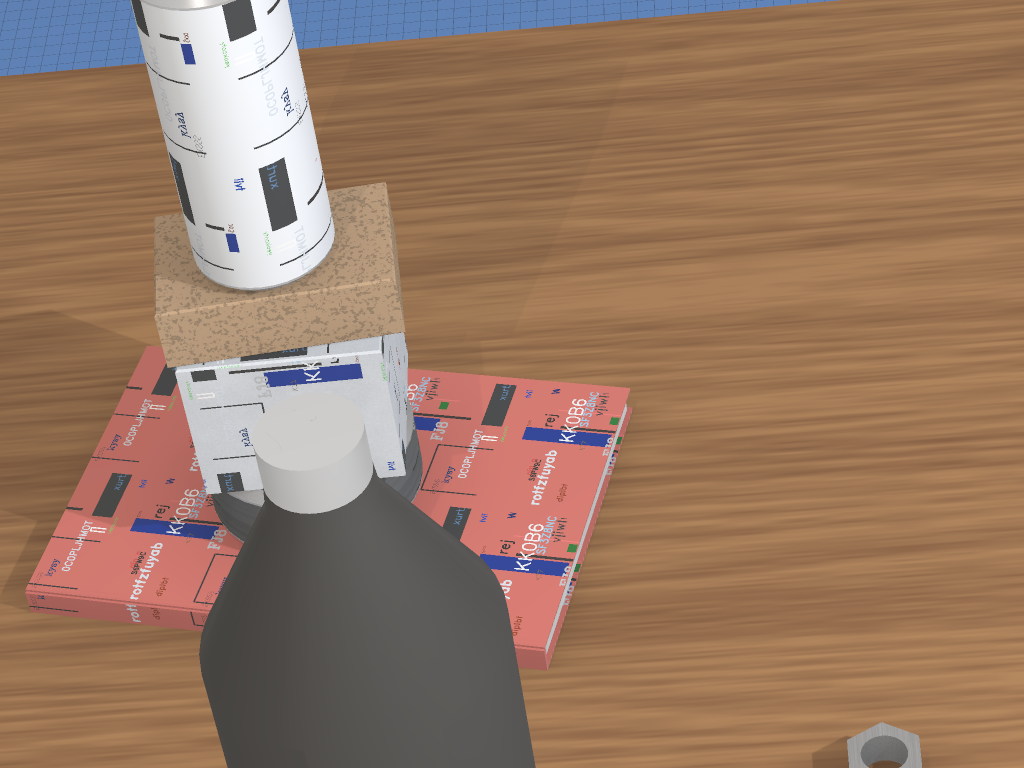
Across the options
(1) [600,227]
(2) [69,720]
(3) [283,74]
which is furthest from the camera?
(1) [600,227]

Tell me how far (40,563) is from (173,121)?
0.740 ft

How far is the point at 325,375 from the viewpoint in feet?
3.735

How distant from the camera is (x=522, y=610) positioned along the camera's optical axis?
116.3cm

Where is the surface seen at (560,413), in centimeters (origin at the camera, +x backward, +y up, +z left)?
(-124.2, -1.2, -2.0)

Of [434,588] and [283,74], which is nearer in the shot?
[434,588]

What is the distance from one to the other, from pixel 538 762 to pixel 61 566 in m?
0.218

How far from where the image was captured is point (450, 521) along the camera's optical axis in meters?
1.204

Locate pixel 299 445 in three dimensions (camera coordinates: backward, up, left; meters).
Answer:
(-0.804, -0.016, 0.056)

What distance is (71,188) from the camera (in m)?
1.411

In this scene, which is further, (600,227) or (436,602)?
(600,227)

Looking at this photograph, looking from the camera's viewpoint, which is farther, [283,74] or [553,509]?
[553,509]

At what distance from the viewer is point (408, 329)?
131.0 centimetres

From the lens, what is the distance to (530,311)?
1309mm

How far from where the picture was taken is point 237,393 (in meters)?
1.144

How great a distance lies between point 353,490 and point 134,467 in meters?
0.455

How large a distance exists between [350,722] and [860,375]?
18.80 inches

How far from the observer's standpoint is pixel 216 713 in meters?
0.853

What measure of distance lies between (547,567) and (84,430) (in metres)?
0.227

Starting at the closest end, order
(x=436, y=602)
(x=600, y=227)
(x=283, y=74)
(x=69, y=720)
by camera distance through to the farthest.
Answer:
(x=436, y=602)
(x=283, y=74)
(x=69, y=720)
(x=600, y=227)

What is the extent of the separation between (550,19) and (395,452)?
1626 millimetres

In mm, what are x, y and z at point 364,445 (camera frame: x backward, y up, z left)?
(-807, -16, 39)

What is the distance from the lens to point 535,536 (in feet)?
3.910
